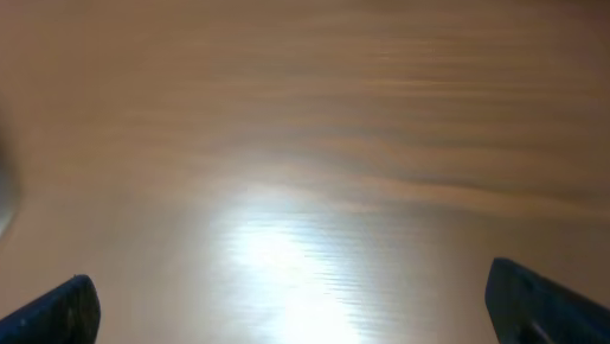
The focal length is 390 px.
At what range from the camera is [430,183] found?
0.259 metres

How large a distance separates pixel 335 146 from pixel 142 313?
212 mm

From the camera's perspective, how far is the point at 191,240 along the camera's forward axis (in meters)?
0.290

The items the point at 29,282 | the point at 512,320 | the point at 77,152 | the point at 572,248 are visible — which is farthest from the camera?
the point at 29,282

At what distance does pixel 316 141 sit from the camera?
26.0 cm

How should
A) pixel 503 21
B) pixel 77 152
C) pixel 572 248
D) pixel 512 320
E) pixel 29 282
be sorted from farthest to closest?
pixel 29 282
pixel 77 152
pixel 572 248
pixel 503 21
pixel 512 320

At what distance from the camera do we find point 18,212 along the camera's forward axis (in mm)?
303

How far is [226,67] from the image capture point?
25.4 cm

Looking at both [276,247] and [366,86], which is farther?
[276,247]

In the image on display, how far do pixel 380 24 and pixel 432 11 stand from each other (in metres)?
0.031

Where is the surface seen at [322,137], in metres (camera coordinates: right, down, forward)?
(0.011, -0.024, 0.259)

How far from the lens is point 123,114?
10.66 inches

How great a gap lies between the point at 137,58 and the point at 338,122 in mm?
146

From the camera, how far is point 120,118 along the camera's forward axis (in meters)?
0.272

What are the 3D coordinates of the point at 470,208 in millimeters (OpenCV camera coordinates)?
(109, 24, 260)

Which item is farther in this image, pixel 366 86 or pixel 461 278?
pixel 461 278

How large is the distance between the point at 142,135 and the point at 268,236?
0.386 ft

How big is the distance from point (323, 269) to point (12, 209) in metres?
0.259

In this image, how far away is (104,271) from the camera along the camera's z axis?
307 millimetres

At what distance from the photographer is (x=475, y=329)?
282 mm

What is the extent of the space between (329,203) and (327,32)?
0.373 ft

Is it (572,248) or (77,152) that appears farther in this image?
(77,152)

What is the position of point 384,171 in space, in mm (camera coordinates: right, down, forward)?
(52, -1, 260)
